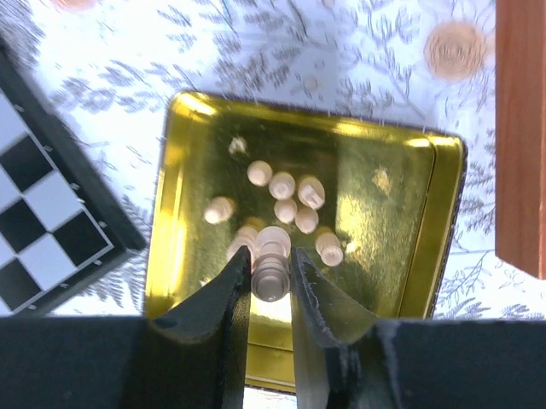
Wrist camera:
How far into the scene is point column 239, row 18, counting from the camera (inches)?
9.7
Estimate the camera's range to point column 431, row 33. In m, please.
0.242
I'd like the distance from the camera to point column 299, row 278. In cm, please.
10.5
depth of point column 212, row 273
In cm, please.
27.1
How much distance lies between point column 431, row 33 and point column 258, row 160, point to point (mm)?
142
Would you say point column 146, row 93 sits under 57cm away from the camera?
Yes.
